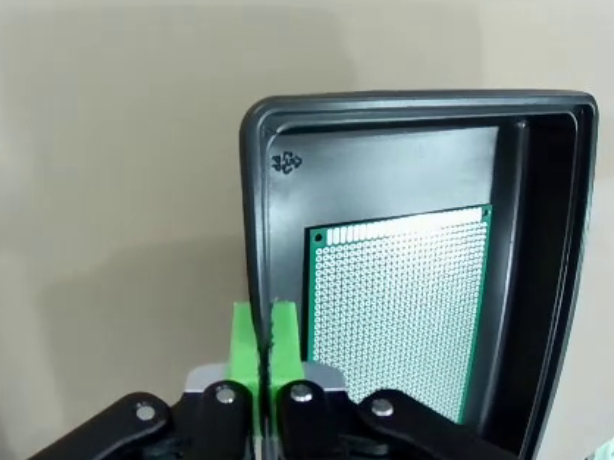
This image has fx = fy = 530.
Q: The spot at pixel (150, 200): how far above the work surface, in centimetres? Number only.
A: 0.0
